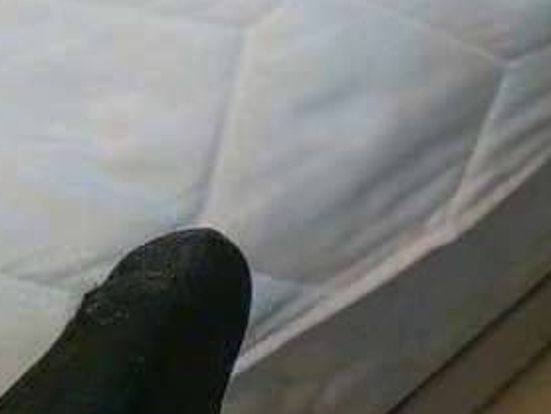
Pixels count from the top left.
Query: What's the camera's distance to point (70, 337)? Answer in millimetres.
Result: 80 mm
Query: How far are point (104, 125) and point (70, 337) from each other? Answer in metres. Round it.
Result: 0.22 m
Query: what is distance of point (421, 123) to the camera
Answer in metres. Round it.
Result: 0.32 m
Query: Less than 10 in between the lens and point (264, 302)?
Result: nope
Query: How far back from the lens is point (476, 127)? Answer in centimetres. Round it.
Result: 33 cm
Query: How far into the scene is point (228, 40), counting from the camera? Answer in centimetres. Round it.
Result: 30 cm
